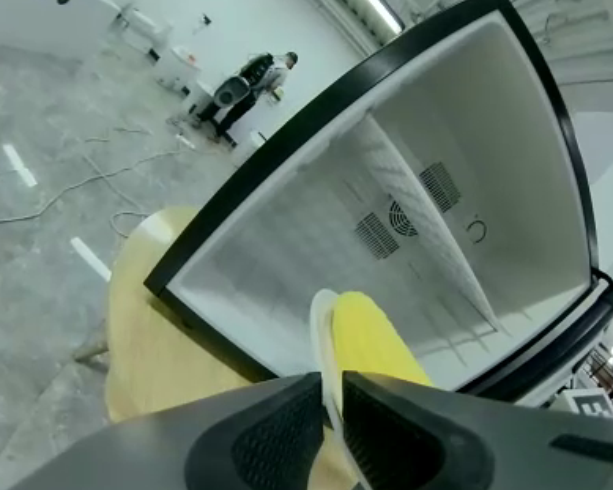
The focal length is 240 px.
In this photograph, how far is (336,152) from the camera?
0.371 metres

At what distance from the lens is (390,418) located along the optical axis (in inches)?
2.66

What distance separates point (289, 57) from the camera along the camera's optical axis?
2.947 meters

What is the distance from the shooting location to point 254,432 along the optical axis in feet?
0.202

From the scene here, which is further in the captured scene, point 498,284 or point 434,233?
point 498,284

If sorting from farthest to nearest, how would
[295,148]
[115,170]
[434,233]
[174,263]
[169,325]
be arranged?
[115,170] > [434,233] > [169,325] > [174,263] > [295,148]

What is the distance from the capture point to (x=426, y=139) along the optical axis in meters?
0.354

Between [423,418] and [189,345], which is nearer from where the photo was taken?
[423,418]

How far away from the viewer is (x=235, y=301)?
0.290m

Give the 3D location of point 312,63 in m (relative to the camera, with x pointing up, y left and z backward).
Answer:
(2.648, -0.050, -3.032)

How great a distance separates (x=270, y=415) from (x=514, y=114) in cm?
33.8

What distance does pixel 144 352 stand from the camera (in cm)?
20.8

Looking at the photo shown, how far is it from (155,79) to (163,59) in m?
0.290

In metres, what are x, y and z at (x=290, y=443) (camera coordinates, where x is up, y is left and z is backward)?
(-0.078, 0.008, -0.077)

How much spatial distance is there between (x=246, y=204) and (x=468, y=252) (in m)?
0.439

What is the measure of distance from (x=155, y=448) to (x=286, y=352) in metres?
0.271

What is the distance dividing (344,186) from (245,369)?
319 millimetres

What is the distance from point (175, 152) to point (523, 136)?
7.809ft

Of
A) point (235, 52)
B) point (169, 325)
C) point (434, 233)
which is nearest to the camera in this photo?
point (169, 325)

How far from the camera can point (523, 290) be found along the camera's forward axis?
291mm

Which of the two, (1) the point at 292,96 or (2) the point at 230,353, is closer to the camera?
(2) the point at 230,353

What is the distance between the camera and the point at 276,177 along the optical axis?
0.622 ft

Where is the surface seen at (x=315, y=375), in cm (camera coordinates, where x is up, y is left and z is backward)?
(-6.1, -0.4, -10.1)
